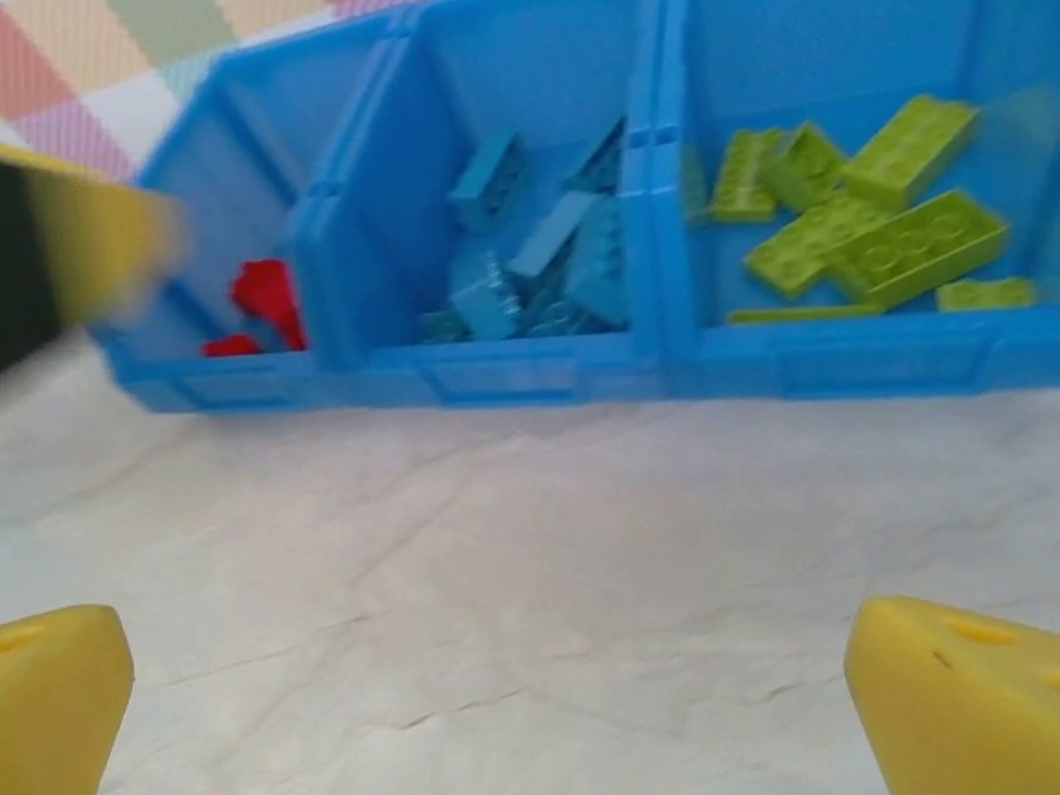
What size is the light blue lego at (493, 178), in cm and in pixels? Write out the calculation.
True size ≈ 6.8 cm
Edges: (463, 227), (518, 140)
Apparent size = √((518 − 463)² + (227 − 140)²) = 103 px
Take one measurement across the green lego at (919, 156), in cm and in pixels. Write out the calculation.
True size ≈ 3.7 cm
Edges: (887, 124), (938, 175)
Apparent size = √((938 − 887)² + (175 − 124)²) = 72 px
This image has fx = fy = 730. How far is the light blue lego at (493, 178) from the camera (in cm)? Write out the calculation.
Depth = focal length × true size / apparent size = 730 × 6.8 / 103 = 48.2 cm
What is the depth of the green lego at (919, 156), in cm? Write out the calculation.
Depth = focal length × true size / apparent size = 730 × 3.7 / 72 = 37.5 cm
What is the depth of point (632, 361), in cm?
29.6
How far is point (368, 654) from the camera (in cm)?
31.6
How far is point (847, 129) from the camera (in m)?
0.40
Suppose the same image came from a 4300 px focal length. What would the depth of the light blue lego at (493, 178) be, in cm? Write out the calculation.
Depth = focal length × true size / apparent size = 4300 × 6.8 / 103 = 283.9 cm
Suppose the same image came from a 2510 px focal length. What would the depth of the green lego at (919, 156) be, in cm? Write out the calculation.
Depth = focal length × true size / apparent size = 2510 × 3.7 / 72 = 129.0 cm
